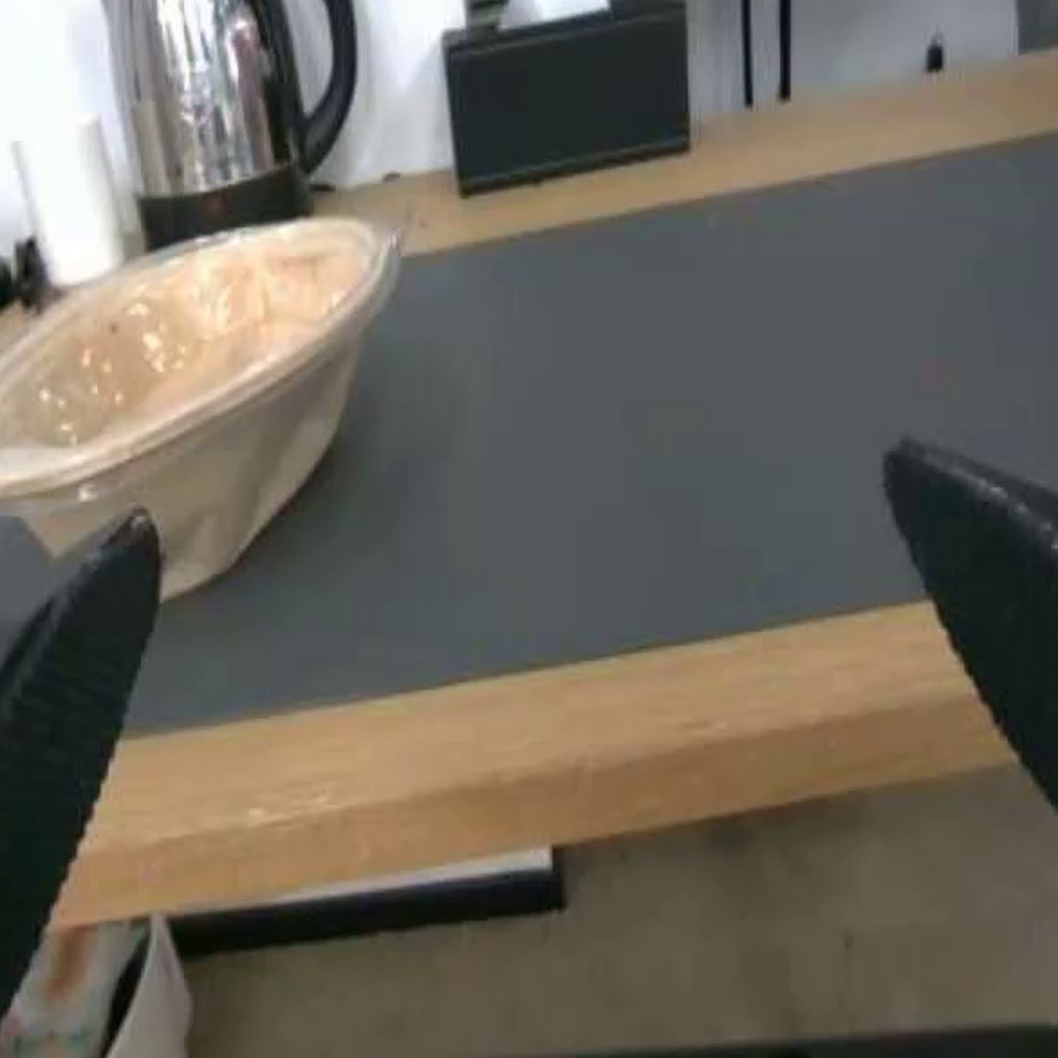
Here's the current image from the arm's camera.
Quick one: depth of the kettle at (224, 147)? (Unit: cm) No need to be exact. 71 centimetres.
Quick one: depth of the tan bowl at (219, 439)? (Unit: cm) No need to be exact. 28 centimetres.
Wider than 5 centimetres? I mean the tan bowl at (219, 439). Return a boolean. True
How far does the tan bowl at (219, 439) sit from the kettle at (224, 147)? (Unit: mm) 473 millimetres.
